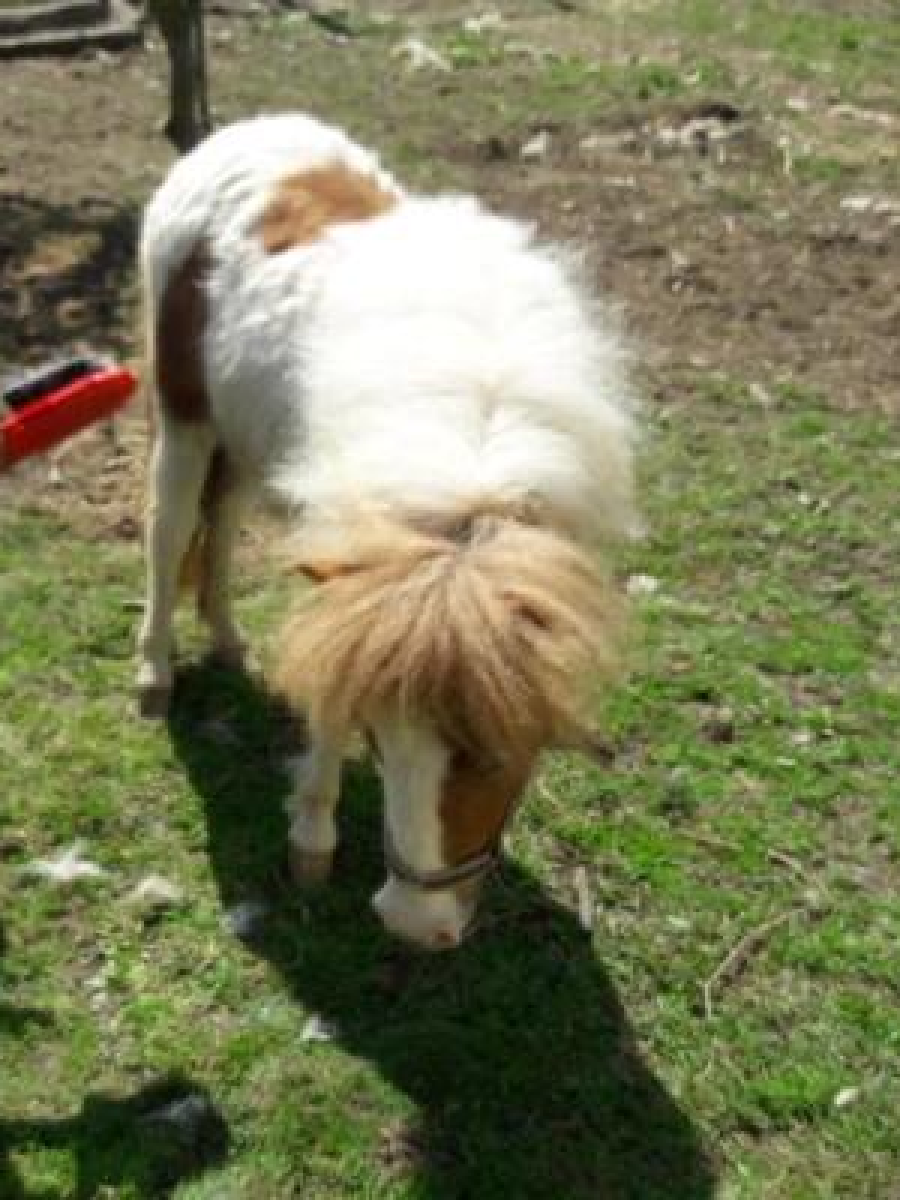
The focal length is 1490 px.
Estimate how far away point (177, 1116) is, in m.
3.419
